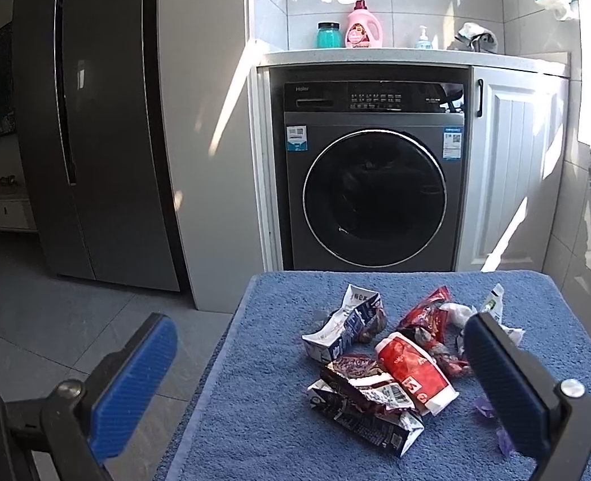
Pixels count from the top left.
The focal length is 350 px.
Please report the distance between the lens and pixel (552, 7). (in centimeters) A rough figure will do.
Estimated at 75 cm.
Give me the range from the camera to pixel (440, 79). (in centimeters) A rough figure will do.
That's 96 cm.
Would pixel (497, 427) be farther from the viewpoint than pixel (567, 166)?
no
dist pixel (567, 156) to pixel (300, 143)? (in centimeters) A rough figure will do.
Estimated: 99 cm.
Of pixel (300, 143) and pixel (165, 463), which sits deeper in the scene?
Pixel (300, 143).
